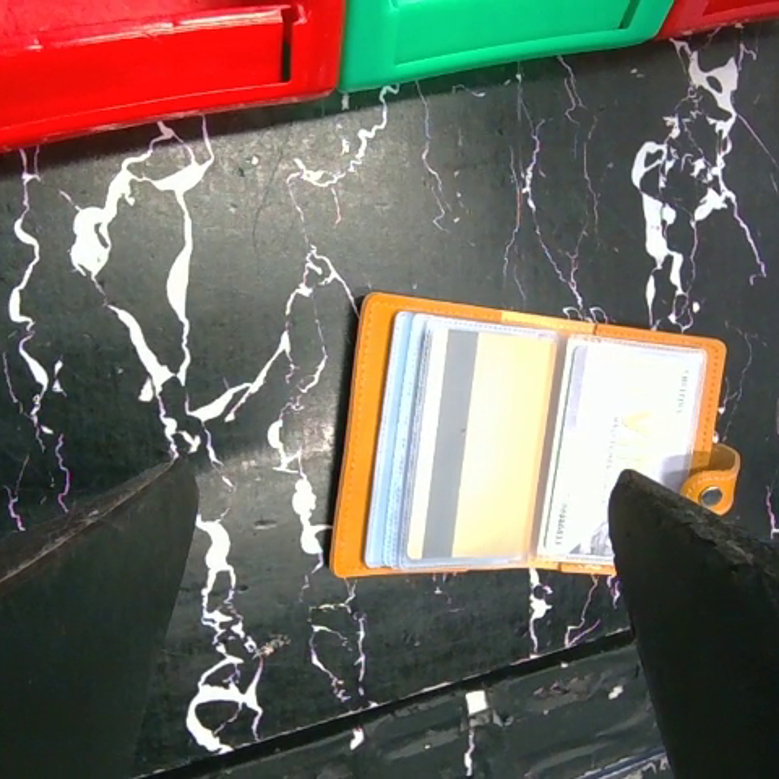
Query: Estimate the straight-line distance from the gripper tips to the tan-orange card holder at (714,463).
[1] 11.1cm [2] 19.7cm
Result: [2]
